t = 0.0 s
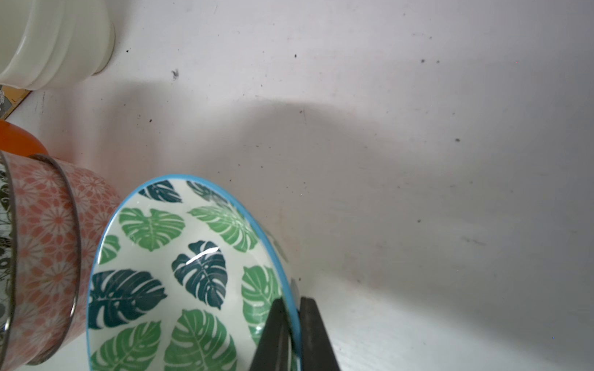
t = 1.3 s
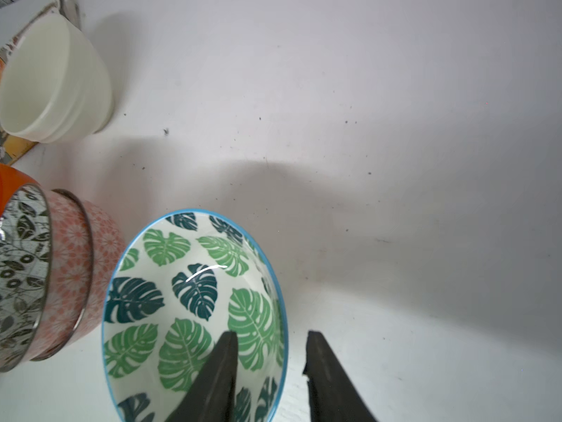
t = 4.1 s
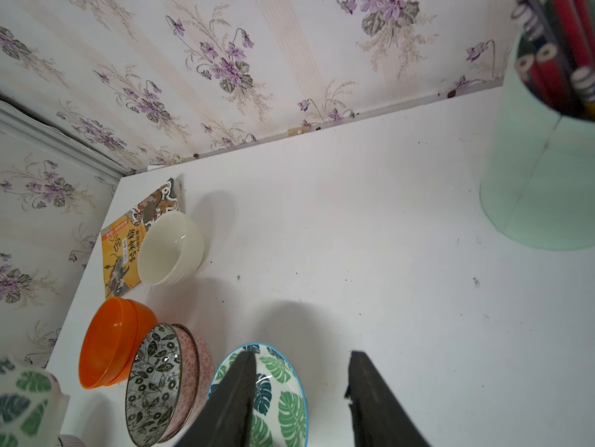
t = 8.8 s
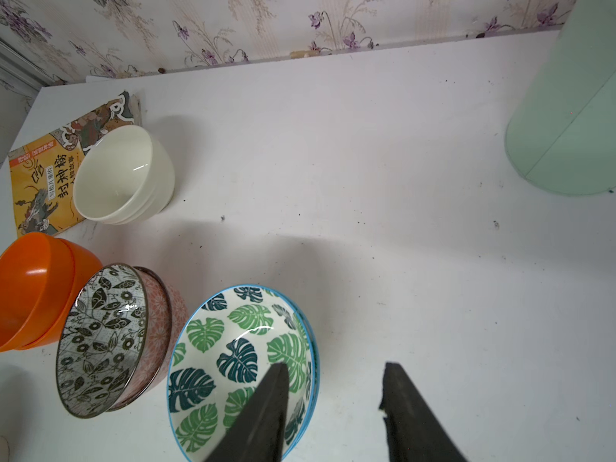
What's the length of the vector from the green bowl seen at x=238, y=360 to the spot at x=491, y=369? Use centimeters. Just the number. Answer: 21.6
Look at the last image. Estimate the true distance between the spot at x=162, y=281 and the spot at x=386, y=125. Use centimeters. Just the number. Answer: 27.7
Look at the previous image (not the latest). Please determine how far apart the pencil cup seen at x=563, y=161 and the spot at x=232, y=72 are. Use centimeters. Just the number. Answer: 39.2
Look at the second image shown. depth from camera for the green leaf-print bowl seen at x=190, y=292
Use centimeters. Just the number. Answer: 16.9
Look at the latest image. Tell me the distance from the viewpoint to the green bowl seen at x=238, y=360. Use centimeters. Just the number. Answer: 24.4
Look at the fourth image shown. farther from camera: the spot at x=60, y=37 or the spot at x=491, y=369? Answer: spot at x=60, y=37
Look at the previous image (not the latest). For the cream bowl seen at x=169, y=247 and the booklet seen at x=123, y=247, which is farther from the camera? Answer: booklet
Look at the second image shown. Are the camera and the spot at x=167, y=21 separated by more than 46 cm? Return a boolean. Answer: false
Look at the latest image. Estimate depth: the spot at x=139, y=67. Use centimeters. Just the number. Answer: 50.6
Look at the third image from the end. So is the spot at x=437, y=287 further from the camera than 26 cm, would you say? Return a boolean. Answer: false
